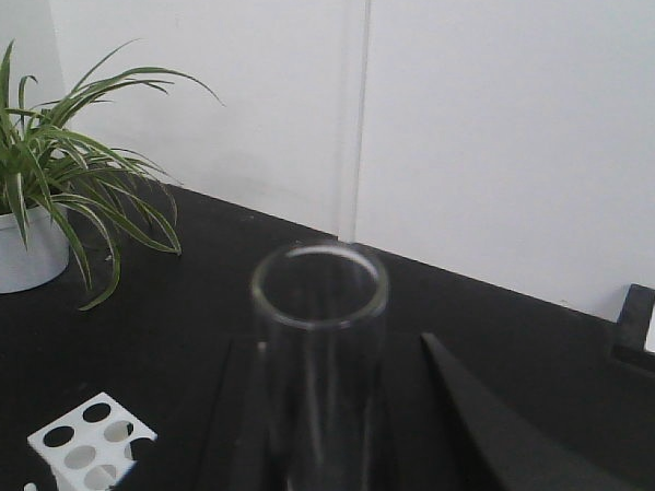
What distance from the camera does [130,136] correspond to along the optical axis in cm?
115.4

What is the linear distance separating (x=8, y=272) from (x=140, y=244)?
0.208 metres

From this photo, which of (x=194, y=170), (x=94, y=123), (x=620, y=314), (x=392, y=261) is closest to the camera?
(x=620, y=314)

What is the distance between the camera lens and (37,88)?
3.795 ft

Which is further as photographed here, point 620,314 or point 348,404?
point 620,314

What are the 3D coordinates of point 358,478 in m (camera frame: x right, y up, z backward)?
(0.005, -0.040, -0.095)

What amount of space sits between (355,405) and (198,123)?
1.014m

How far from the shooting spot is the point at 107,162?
785 millimetres

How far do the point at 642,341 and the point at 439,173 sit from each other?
1.143ft

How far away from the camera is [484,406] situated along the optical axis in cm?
8.7

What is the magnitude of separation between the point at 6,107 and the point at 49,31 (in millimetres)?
492

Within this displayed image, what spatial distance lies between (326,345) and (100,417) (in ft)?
1.549

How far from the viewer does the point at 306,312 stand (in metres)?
0.092

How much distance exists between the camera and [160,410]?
0.596 m

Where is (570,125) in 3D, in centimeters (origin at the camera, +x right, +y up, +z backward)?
(31.4, 15.6, -70.4)

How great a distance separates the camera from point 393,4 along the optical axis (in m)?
0.759

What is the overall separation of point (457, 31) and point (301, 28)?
0.825 ft

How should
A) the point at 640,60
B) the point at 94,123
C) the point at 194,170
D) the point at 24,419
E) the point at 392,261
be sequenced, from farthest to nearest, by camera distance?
1. the point at 94,123
2. the point at 194,170
3. the point at 392,261
4. the point at 640,60
5. the point at 24,419

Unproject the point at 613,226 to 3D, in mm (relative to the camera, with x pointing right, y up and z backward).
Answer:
(381, 25, -727)

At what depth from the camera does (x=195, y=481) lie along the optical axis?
0.073 metres

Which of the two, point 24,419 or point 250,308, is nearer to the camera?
point 24,419

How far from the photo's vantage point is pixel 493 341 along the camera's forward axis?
728mm

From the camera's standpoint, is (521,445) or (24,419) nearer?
(521,445)
